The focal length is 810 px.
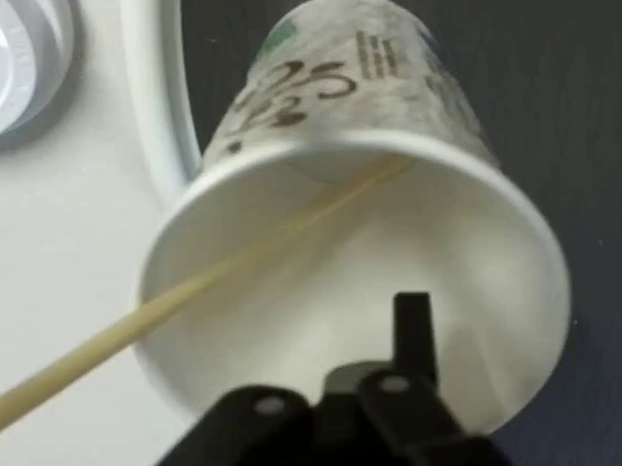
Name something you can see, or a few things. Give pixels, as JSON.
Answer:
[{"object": "pale wooden stirrer", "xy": [40, 388]}]

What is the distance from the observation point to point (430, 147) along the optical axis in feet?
0.456

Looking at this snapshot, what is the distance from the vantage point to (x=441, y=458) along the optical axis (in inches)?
3.81

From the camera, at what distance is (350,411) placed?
0.126 meters

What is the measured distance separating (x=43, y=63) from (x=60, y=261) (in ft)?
0.301

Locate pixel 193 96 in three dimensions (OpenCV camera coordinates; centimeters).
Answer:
(-3.6, -4.3, 26.0)

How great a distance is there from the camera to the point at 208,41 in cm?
25.0

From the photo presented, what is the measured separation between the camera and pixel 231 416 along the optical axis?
0.116m

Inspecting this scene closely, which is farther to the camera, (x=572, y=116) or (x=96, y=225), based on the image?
(x=96, y=225)

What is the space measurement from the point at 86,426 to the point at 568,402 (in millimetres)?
219

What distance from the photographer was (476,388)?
17.4 centimetres

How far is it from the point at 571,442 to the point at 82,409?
222 millimetres

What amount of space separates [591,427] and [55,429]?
0.800ft

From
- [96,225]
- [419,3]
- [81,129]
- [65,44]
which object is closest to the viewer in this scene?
[419,3]

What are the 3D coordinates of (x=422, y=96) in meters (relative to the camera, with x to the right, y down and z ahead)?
(0.023, -0.028, 0.167)

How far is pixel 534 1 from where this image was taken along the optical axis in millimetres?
239

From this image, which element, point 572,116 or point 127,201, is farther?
point 127,201

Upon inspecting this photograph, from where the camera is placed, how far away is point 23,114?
267mm
